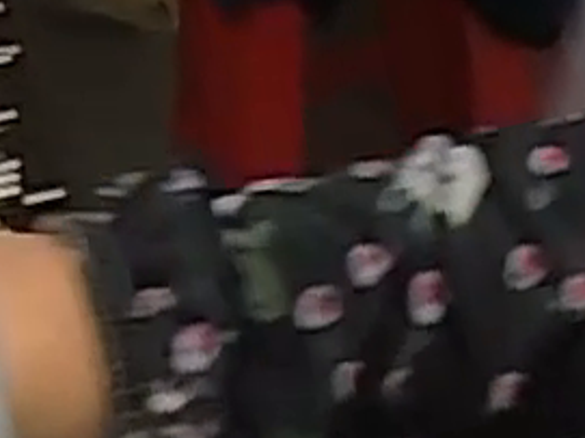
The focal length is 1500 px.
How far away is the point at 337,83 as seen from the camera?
1.482m

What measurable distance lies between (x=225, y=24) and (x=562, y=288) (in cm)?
127.2

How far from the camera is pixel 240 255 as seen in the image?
0.275 metres

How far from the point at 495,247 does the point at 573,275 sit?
0.016m

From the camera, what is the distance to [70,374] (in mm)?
259

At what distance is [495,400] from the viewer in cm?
27.8

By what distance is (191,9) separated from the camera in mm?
1502

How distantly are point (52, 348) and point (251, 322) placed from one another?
0.113ft

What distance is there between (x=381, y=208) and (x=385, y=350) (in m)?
0.028

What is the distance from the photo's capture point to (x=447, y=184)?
0.946 ft

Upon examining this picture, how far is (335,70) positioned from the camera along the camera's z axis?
4.801ft

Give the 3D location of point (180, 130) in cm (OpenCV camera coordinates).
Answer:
(-12.4, -9.8, 167.9)

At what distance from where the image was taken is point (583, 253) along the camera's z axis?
28.2 cm

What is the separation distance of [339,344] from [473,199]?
0.126 ft

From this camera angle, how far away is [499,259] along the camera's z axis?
0.279 m

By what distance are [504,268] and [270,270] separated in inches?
1.72

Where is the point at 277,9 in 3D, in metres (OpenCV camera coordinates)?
(-0.015, -0.210, 1.501)

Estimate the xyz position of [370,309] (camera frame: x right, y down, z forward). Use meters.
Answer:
(0.014, 0.016, 0.274)
